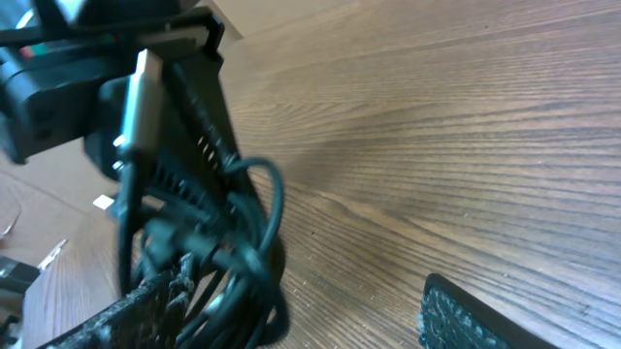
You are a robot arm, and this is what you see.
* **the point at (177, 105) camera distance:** 13.0cm
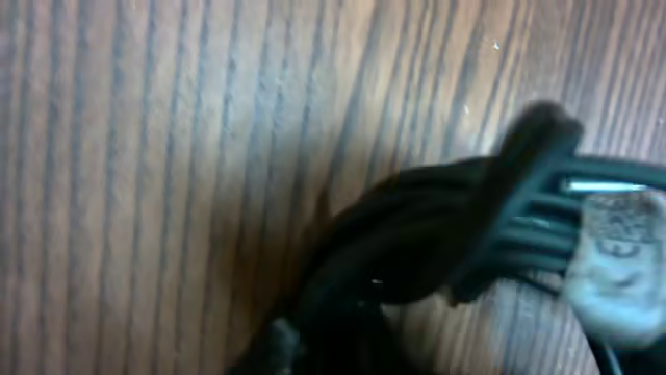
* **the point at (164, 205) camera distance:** 9.3cm
